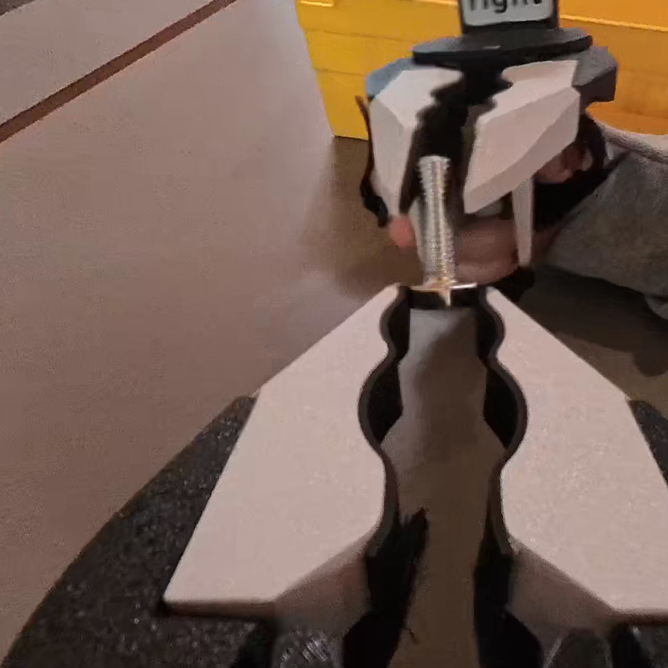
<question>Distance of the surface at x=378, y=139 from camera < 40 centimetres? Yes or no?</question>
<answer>yes</answer>
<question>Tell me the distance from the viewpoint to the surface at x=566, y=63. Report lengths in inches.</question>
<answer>7.3 inches</answer>
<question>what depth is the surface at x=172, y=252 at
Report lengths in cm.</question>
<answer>35.0 centimetres</answer>
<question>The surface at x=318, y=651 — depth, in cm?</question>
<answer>5.9 centimetres</answer>
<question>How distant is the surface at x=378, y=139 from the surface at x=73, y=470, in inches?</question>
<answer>7.9 inches</answer>
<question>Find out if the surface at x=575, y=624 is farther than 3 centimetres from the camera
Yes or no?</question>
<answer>yes</answer>
